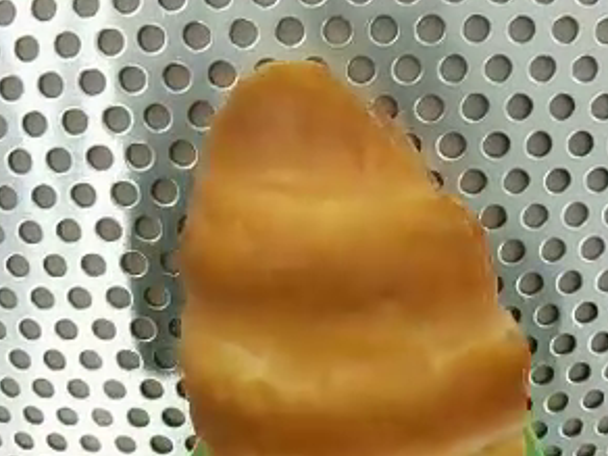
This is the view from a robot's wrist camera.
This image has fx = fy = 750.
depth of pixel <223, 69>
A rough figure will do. 13 cm
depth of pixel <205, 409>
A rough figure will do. 10 cm
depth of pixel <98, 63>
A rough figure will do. 13 cm
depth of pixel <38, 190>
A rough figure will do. 14 cm
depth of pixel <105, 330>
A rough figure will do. 15 cm
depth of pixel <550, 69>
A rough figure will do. 13 cm
